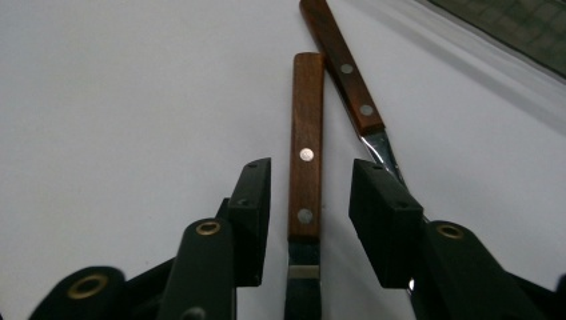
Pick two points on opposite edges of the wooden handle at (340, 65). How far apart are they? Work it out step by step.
Physical size ≈ 1.4 cm
Edge pixels: (328, 71), (352, 60)
Size in pixels = √((352 - 328)² + (71 - 60)²) = 26 px
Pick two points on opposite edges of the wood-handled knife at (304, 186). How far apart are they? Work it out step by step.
Physical size ≈ 1.3 cm
Edge pixels: (290, 186), (321, 186)
Size in pixels = 321 - 290 = 31 px
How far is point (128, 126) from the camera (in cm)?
15.0
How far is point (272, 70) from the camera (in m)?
0.162
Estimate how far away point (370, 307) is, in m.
0.110
